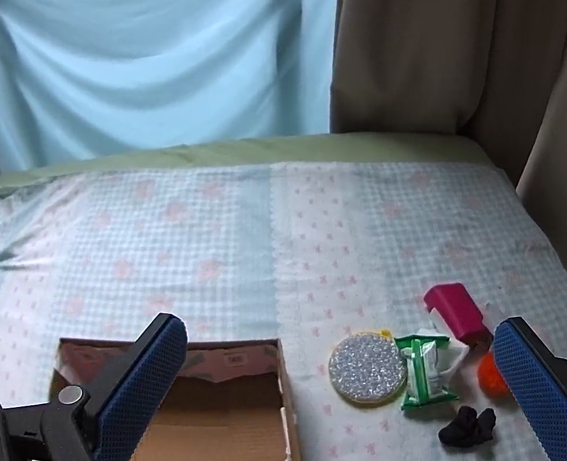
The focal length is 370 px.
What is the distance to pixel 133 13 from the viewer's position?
817 millimetres

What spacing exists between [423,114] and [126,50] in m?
0.845

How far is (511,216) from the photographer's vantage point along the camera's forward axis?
2.127ft

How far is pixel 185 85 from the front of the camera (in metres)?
0.990

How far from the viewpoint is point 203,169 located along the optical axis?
31.54 inches

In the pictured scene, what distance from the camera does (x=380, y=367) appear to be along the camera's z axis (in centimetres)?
47.1

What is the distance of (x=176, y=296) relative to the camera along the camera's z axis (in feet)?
1.936

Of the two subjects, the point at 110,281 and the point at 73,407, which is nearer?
the point at 73,407

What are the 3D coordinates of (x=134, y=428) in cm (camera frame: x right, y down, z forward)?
(-4.3, 5.4, 8.5)

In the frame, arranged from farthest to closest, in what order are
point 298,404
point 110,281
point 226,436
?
point 110,281
point 298,404
point 226,436

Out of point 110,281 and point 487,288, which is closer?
point 487,288

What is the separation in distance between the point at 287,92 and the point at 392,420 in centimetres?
90.8

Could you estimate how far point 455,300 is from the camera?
49.8 cm

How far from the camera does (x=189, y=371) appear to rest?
470 millimetres

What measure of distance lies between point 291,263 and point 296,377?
201mm

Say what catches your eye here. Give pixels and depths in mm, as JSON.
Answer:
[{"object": "blue cloth", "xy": [146, 29], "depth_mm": 855}, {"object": "bed", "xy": [223, 254], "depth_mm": 645}]

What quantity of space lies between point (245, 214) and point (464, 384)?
1.606 feet

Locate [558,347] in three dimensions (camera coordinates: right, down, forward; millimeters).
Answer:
(433, 199, 445)
